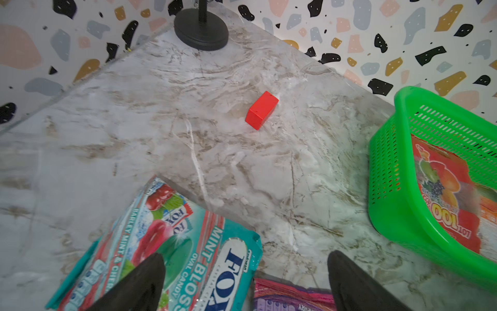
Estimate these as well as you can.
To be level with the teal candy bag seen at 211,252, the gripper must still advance 0.057 m.
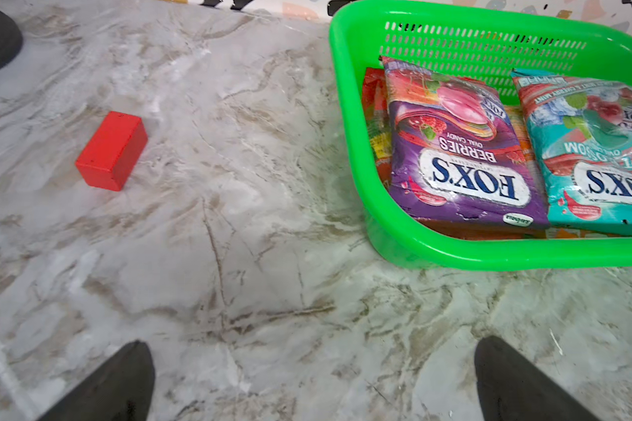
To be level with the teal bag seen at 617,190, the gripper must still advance 0.163 m.
